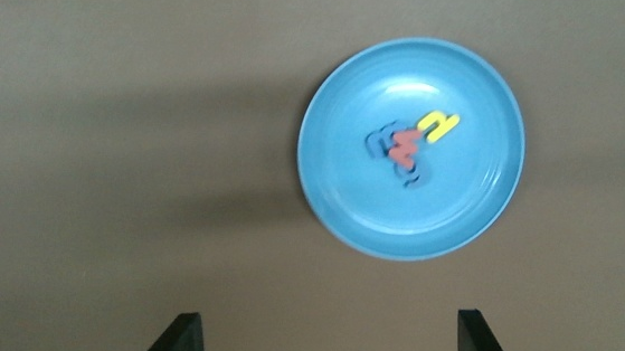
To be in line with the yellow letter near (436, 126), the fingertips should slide 8 cm to the right.
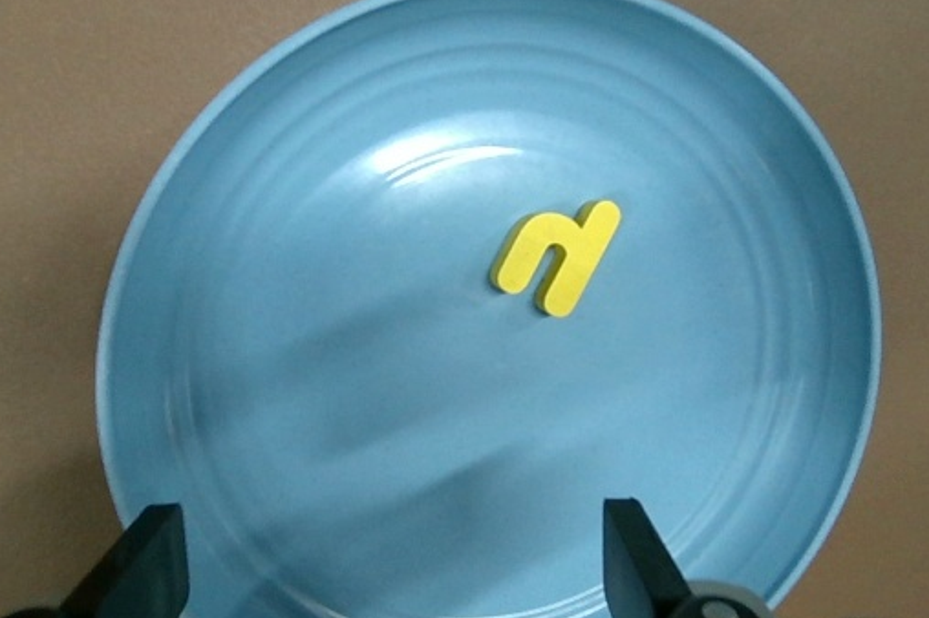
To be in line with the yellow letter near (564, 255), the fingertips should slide 4 cm to the right.
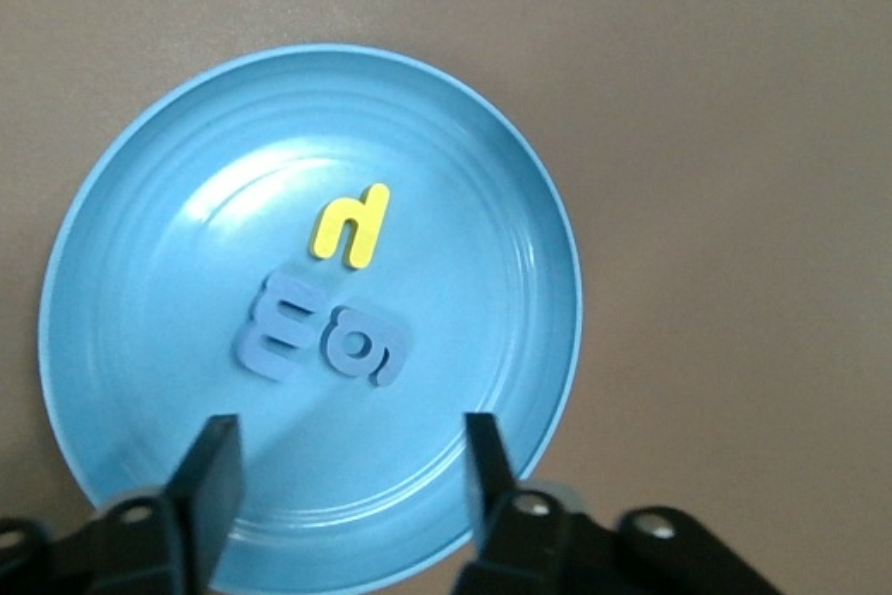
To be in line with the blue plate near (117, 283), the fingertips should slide 8 cm to the left.
